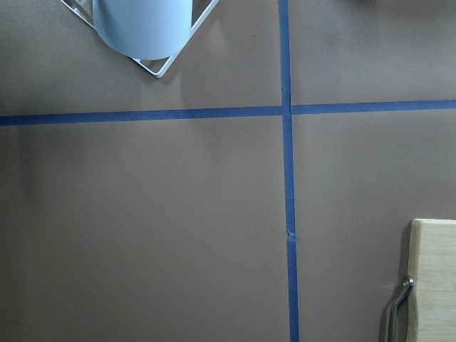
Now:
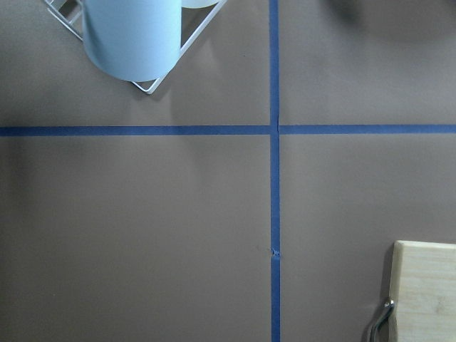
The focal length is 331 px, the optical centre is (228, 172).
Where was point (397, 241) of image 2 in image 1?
[414, 219]
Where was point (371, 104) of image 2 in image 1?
[384, 81]
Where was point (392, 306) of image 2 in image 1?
[411, 284]
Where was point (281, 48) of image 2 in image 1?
[290, 27]
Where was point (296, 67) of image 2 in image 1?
[307, 45]
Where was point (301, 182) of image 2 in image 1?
[315, 162]
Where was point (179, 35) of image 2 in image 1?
[190, 12]
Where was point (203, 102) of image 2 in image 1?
[213, 85]
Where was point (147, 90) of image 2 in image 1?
[156, 73]
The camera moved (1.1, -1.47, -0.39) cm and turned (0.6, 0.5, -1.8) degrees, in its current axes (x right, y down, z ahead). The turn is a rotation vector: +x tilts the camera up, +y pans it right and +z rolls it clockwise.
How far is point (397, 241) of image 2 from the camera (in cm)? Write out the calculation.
In image 1: (414, 219)
Lens distortion: small
With the camera's turn undone = (414, 219) rotated by (-0.6, -0.5, 1.8) degrees = (409, 228)
Parallax in y = 228 - 241 = -13 px
Pixels from centre = 228 - 172 = 56 px
Depth = (focal length * move down - pixels from centre * move ahead) / parallax = (331 * (-1.47) - 56 * (-0.39)) / (-13) = (-486.57 - (-21.84)) / (-13) = -464.73 / (-13) = 35.7 cm
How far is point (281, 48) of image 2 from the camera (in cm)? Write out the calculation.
In image 1: (290, 27)
Lens distortion: small
With the camera's turn undone = (290, 27) rotated by (-0.6, -0.5, 1.8) degrees = (291, 33)
Parallax in y = 33 - 48 = -15 px
Pixels from centre = 33 - 172 = -139 px
Depth = (focal length * move down - pixels from centre * move ahead) / parallax = (331 * (-1.47) - (-139) * (-0.39)) / (-15) = (-486.57 - 54.21) / (-15) = -540.78 / (-15) = 36.1 cm
